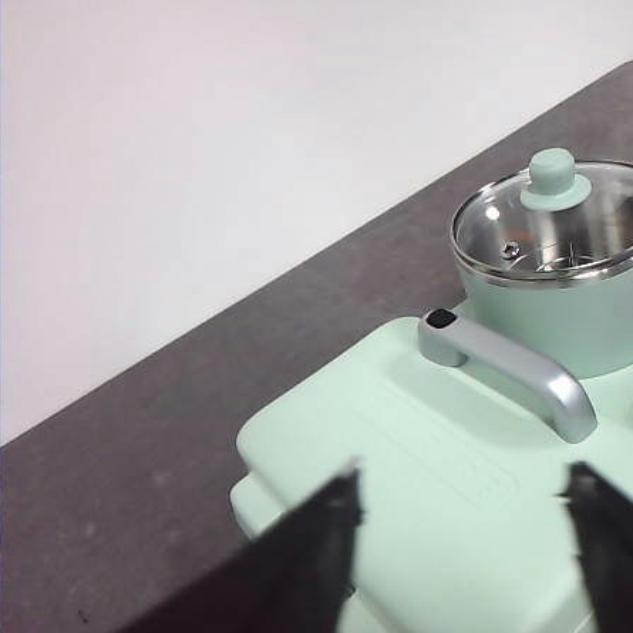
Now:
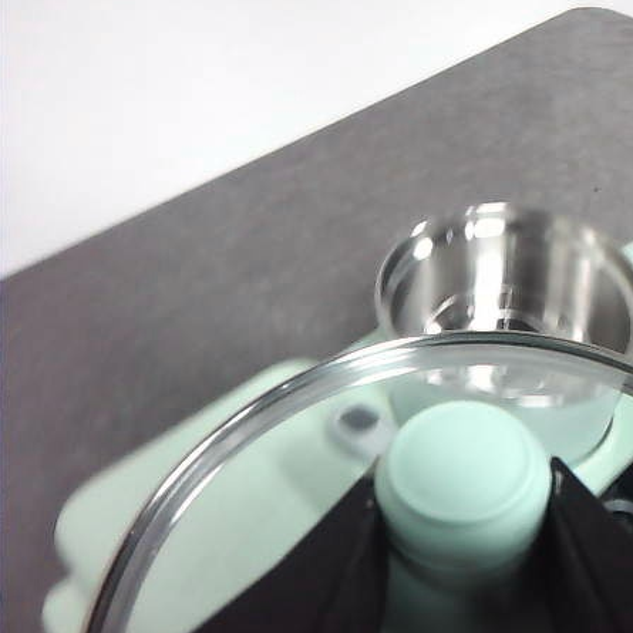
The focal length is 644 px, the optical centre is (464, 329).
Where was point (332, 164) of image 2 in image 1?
[428, 212]
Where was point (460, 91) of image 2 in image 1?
[529, 142]
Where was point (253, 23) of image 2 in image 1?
[355, 113]
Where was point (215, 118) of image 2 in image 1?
[335, 191]
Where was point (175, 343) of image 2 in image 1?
[318, 349]
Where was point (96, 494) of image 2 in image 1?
[267, 411]
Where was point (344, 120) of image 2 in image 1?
[436, 181]
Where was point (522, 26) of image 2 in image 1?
[579, 84]
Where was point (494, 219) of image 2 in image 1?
hidden
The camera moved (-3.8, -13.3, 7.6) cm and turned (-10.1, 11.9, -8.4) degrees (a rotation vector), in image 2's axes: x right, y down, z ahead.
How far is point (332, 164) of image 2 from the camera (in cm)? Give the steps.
Match in image 1: (428, 212)
Lens distortion: small
Without the rotation = (428, 212) rotated by (10.1, -11.9, 8.4) degrees = (313, 69)
Disparity in y = 69 − 164 = -95 px
Pixels from centre = 69 − 329 = -260 px
Depth = (focal length × move down − pixels from centre × move ahead) ÷ disparity = (644 × (-13.3) − (-260) × 7.6) ÷ (-95) = (-8565.2 − (-1976)) ÷ (-95) = -6589.2 ÷ (-95) = 69.4 cm
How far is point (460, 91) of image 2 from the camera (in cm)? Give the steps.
Match in image 1: (529, 142)
Lens distortion: small
Without the rotation = (529, 142) rotated by (10.1, -11.9, 8.4) degrees = (432, 14)
Disparity in y = 14 − 91 = -77 px
Pixels from centre = 14 − 329 = -315 px
Depth = (focal length × move down − pixels from centre × move ahead) ÷ disparity = (644 × (-13.3) − (-315) × 7.6) ÷ (-77) = (-8565.2 − (-2394)) ÷ (-77) = -6171.2 ÷ (-77) = 80.1 cm
